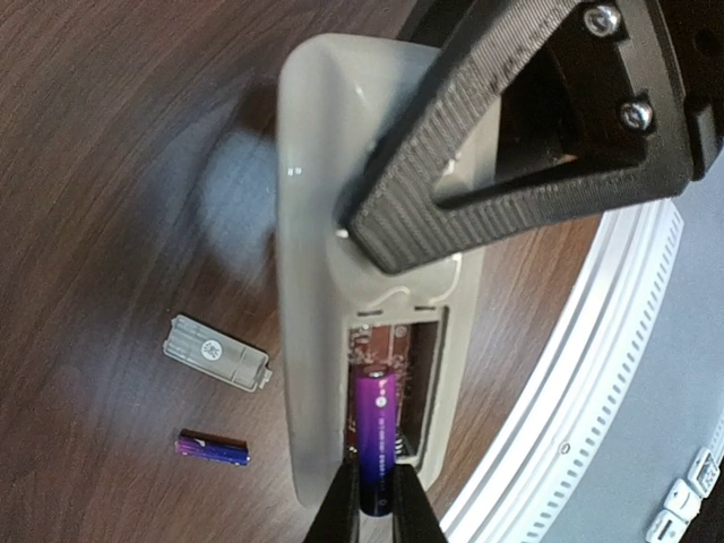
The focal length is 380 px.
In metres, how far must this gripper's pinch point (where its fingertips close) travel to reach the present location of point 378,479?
0.006

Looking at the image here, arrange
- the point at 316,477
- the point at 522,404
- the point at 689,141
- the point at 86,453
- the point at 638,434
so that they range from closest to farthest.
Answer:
1. the point at 689,141
2. the point at 316,477
3. the point at 86,453
4. the point at 522,404
5. the point at 638,434

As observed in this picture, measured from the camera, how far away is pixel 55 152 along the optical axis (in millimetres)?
160

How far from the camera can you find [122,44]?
0.17m

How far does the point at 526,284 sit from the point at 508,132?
188mm

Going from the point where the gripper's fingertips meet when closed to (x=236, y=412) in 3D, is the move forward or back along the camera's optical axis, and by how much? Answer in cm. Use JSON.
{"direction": "forward", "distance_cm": 10.8}

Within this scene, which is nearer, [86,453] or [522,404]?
[86,453]

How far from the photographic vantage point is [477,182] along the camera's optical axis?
0.07 m

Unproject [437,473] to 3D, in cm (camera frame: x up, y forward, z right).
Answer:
(-6.0, 11.0, 2.1)

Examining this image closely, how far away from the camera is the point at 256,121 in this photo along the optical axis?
0.20 meters

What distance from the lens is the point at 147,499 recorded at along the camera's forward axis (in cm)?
18.4

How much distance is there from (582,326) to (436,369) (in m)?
0.24

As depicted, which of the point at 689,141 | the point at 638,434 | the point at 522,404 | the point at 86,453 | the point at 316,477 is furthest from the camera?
the point at 638,434

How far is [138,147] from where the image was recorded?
0.18 m

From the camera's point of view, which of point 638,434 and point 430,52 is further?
point 638,434

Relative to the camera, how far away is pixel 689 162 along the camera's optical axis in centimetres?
6.4

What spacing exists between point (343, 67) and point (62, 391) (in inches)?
9.08

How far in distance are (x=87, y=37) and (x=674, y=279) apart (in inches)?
21.67

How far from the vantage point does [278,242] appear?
0.247 feet

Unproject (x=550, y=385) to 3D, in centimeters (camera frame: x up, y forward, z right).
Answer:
(-8.0, 26.9, 13.9)

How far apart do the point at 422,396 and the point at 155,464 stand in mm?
186

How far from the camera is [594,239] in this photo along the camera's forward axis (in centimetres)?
27.8

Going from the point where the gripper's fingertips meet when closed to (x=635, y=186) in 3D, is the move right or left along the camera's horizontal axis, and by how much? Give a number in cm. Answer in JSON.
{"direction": "right", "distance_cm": 5.6}

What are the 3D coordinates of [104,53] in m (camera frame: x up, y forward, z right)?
(0.140, 0.164, -0.163)

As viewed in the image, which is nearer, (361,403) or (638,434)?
(361,403)

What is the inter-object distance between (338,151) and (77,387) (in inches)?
8.39

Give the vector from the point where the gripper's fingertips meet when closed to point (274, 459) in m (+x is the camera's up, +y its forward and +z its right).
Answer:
(-0.054, 0.115, -0.060)
